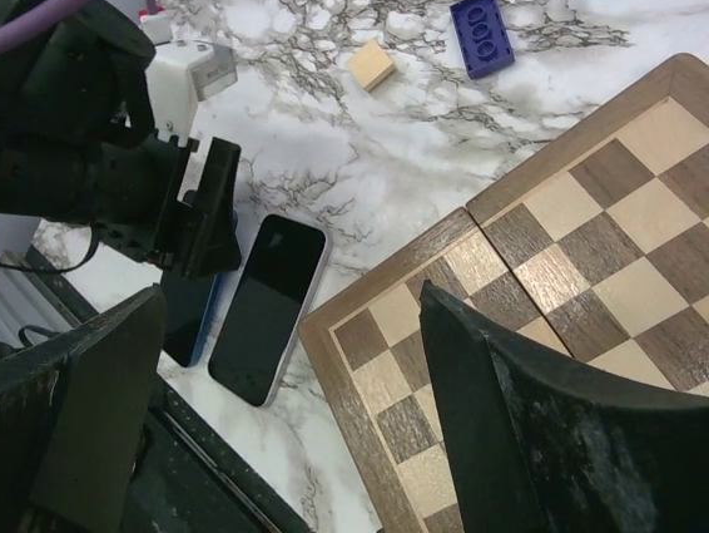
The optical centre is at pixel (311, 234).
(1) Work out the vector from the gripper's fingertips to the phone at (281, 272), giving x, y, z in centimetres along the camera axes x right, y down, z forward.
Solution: (-1.8, 1.0, 24.2)
